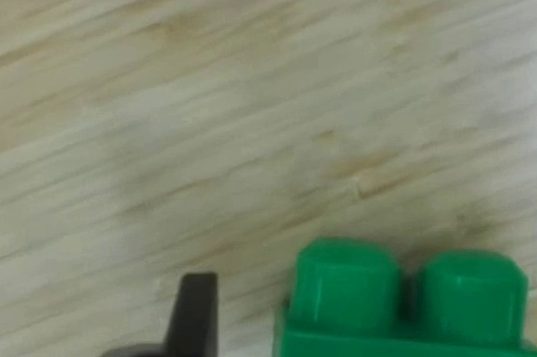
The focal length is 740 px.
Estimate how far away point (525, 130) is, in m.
0.205
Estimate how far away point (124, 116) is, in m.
0.199
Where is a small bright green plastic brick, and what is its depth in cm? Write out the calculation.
Pixel: (399, 349)
Edge pixels: (277, 320), (526, 342)
Span in the image = √((526 - 277)² + (342 - 320)²) = 250 px
Actual span ≈ 6.6 cm
Depth = focal length · actual span / span in the image = 740 · 6.6 / 250 = 19.5 cm
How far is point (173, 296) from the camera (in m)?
0.213
